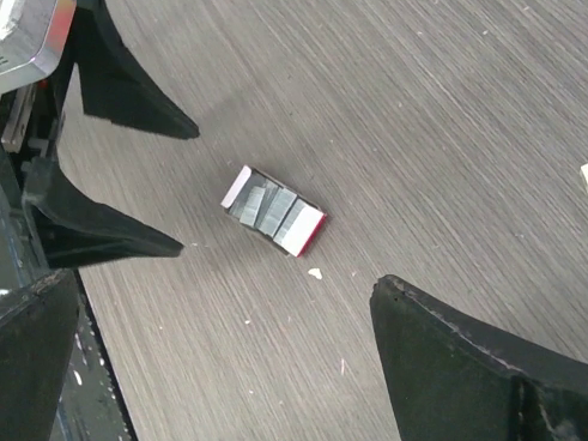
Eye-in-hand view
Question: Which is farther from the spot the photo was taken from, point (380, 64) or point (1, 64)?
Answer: That would be point (380, 64).

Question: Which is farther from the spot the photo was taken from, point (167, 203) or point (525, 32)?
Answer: That would be point (167, 203).

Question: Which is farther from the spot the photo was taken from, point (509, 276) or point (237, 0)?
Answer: That would be point (237, 0).

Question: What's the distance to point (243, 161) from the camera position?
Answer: Roughly 41.1 centimeters from the viewpoint.

